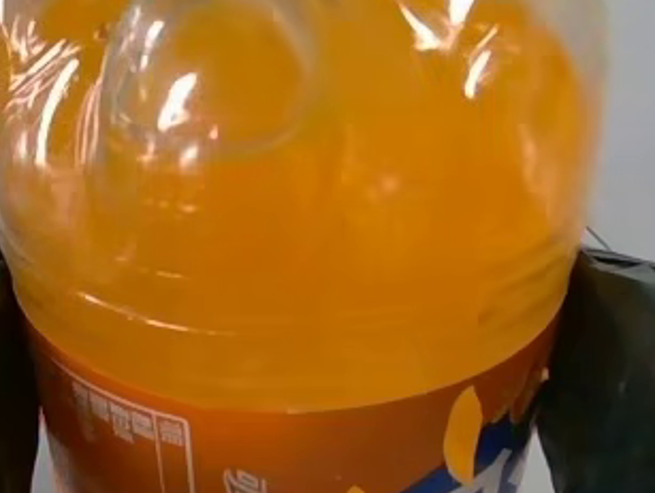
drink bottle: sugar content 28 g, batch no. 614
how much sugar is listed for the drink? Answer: 28 g
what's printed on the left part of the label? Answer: white text and thin lines
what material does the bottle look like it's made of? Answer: It looks like clear plastic.
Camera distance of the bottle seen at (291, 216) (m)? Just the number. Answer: 0.064
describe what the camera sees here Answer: A close-up of a bottle of orange liquid with an orange and blue label, held between two dark gripper fingers.
